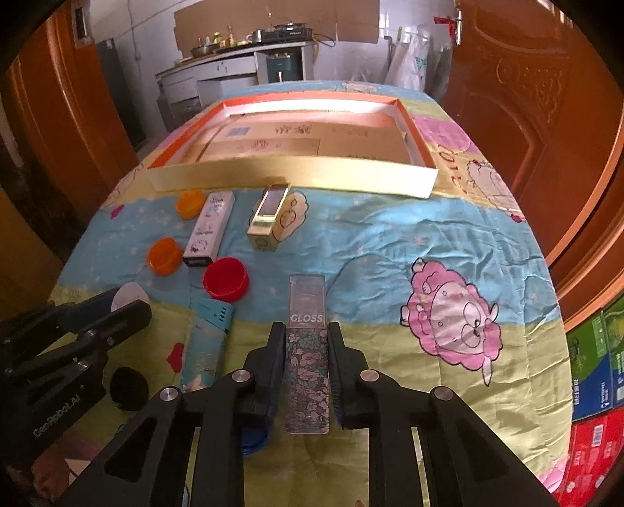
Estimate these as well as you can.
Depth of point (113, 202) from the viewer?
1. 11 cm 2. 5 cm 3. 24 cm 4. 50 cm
3
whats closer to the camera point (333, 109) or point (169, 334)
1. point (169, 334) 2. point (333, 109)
1
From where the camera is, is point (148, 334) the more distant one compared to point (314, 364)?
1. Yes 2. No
1
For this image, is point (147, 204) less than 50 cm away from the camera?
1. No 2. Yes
2
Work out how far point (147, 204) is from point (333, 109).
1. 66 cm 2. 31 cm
2
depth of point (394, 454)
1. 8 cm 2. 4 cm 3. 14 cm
2
